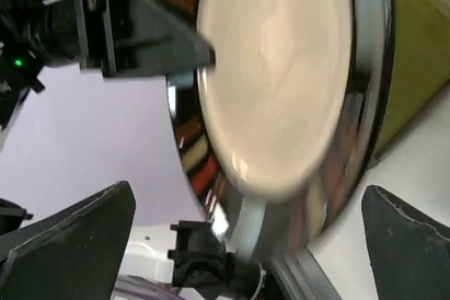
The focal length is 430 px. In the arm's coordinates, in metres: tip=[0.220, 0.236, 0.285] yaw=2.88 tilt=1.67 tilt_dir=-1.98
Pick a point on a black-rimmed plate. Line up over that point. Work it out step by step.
Black-rimmed plate: pixel (273, 214)
Going straight down, the gripper lands at: (325, 232)
Error right in the image ≈ -0.038 m
Error up in the image ≈ 0.037 m
Image right, in the arm's axes = (cos(yaw), sin(yaw)) = (cos(2.88), sin(2.88)) = (-0.966, 0.259)
Image up, in the arm's axes = (-sin(yaw), cos(yaw)) = (-0.259, -0.966)
Move = error right × image right + error up × image up = -0.038 × (-0.966, 0.259) + 0.037 × (-0.259, -0.966) = (0.027, -0.046) m
New position = tip + move = (0.220, 0.236) + (0.027, -0.046) = (0.247, 0.190) m
Distance to move = √(0.027² + (-0.046)²) = 0.053 m
Lined up to begin with (within 0.02 m)? 0.053 ≥ 0.02, so no
